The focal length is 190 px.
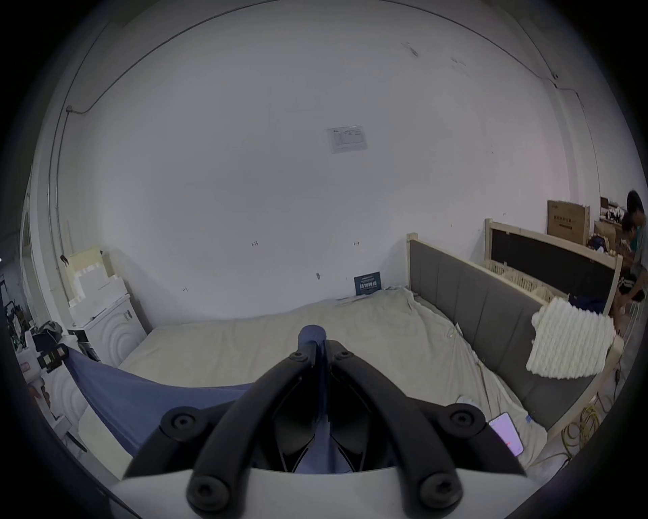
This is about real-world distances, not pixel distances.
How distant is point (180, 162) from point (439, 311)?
5.657 feet

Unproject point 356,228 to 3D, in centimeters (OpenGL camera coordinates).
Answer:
(19.7, 19.0, -114.1)

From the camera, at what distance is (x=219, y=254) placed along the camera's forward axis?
111.2 cm

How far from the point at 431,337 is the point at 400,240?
0.673m

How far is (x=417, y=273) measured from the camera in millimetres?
1022

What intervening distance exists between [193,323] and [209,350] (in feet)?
1.538

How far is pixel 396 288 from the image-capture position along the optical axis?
1162 millimetres

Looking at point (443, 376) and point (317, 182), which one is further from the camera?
point (317, 182)

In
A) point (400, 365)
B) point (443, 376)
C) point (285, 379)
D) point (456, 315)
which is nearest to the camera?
point (285, 379)

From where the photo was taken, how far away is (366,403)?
58mm

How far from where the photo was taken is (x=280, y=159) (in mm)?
995

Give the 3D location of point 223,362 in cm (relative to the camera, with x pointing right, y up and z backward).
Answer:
(-49.3, -50.0, -77.1)

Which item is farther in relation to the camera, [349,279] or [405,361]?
[349,279]

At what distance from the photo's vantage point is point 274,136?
3.118 ft

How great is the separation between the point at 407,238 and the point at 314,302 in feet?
2.402

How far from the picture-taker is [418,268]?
1.008 metres

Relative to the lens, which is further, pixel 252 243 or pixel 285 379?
pixel 252 243

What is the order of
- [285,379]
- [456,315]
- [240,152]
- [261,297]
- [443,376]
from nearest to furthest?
[285,379] < [443,376] < [456,315] < [240,152] < [261,297]

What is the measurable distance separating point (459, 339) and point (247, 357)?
3.069ft

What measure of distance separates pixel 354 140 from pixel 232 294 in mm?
1250

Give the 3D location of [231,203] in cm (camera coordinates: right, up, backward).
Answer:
(-56.0, 33.7, -103.6)

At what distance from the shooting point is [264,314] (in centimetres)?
124.0

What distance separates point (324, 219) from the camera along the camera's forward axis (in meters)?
1.111
